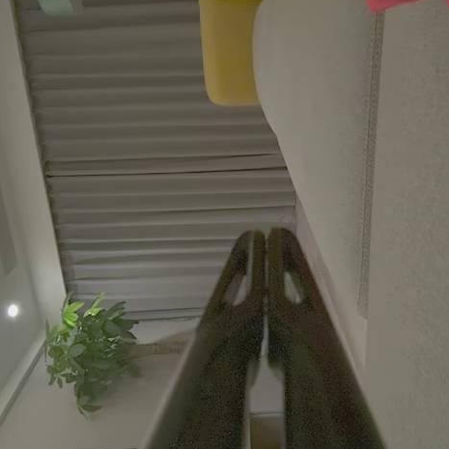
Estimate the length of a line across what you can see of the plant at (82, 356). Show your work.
Real size ≈ 58.0 cm
Edges: (47, 360), (130, 351)
Size in the image = √((130 - 47)² + (360 - 351)²) = 83 px
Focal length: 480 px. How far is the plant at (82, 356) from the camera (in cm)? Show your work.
Distance = focal length · real size / size in the image = 480 · 58.0 / 83 = 335.4 cm
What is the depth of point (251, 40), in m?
2.685
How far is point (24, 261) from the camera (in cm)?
391.4
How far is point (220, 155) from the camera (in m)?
3.817
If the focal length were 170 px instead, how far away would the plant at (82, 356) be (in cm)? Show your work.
Distance = focal length · real size / size in the image = 170 · 58.0 / 83 = 118.8 cm
